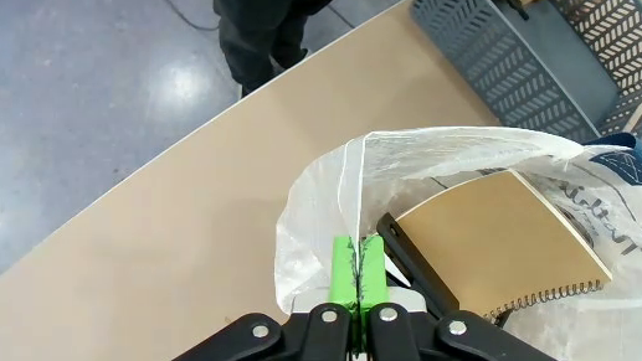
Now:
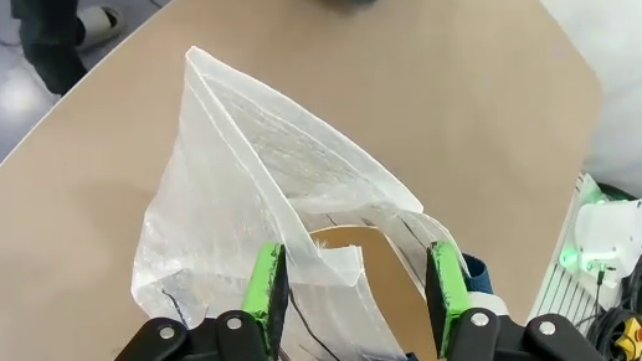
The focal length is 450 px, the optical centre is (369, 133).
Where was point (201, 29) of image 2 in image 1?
[416, 35]
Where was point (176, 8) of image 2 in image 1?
[396, 14]
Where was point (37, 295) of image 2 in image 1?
[230, 231]
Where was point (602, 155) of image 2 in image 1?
out of view
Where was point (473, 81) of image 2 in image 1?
hidden
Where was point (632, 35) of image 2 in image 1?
out of view
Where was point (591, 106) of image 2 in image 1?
out of view
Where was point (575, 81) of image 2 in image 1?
out of view
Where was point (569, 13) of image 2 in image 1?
out of view
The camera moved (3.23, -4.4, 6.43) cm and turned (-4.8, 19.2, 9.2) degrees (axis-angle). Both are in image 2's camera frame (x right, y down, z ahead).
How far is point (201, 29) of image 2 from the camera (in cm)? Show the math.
Same point in image 1: (416, 35)
Lens distortion: too large to triangulate
Depth by eye ≈ 42.4 cm
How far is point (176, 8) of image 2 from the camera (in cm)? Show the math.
Same point in image 1: (396, 14)
Lens distortion: too large to triangulate
Depth by eye ≈ 41.2 cm
